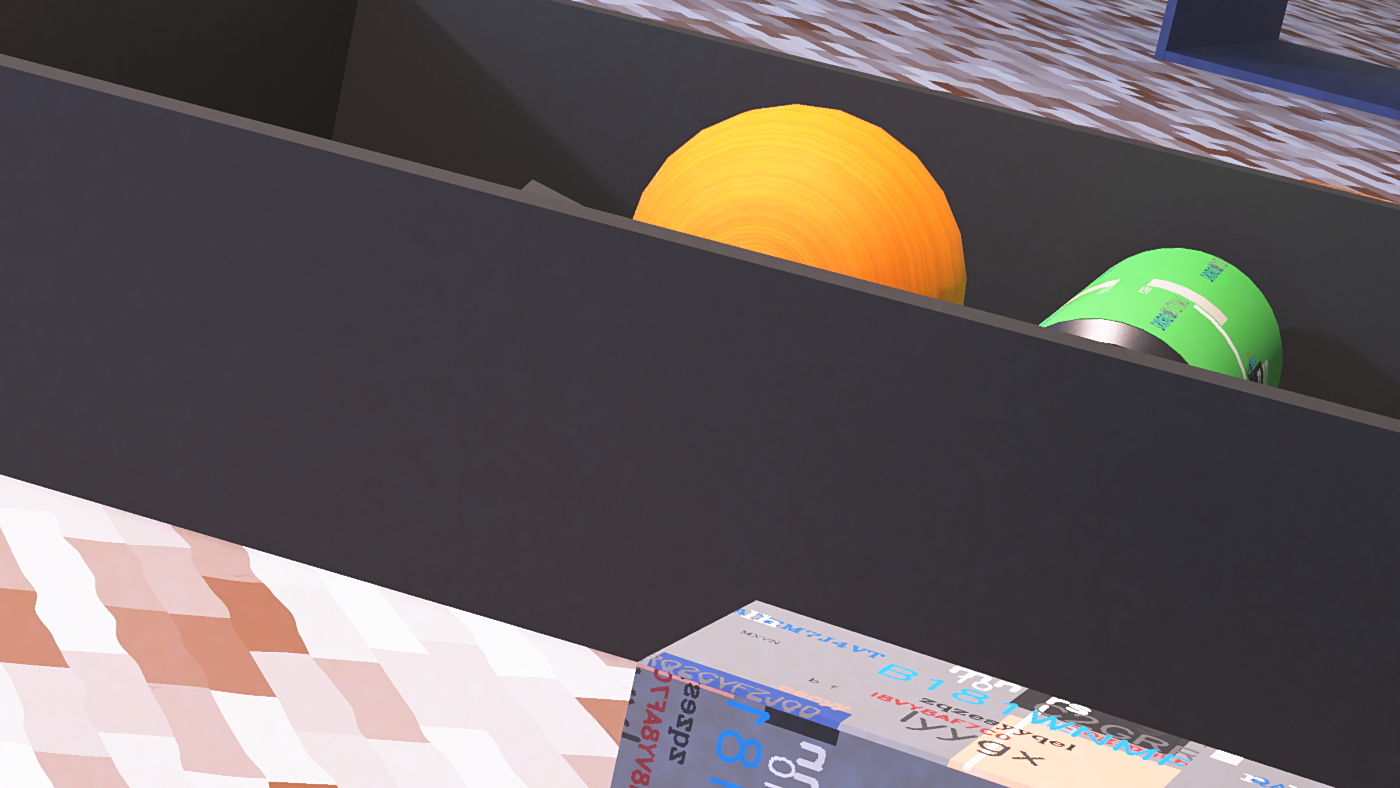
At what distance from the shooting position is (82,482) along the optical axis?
0.61 m

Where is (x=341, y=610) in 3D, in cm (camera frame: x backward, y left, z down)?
(-58.0, 6.3, 3.8)

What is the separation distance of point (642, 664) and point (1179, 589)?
0.13m

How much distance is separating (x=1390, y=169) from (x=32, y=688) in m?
1.15

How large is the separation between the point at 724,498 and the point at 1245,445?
0.299 feet

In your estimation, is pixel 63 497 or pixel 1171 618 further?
pixel 63 497

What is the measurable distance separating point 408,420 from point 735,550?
2.52 inches

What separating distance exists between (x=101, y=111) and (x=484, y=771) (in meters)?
0.16

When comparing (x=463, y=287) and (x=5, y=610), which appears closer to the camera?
(x=5, y=610)

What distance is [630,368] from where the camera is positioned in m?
0.58

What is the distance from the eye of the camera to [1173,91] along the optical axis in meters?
1.70

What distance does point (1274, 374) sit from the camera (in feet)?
2.61

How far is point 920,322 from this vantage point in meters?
0.56

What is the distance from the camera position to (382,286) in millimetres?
589

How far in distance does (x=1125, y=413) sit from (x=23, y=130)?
207 millimetres

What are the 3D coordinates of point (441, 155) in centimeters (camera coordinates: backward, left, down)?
(-89.0, 7.0, -6.4)

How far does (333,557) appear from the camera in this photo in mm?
600

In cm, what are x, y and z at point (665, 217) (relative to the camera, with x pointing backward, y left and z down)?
(-72.4, 0.8, -3.9)

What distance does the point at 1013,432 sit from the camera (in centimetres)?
56.2

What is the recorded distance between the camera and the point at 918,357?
0.56m
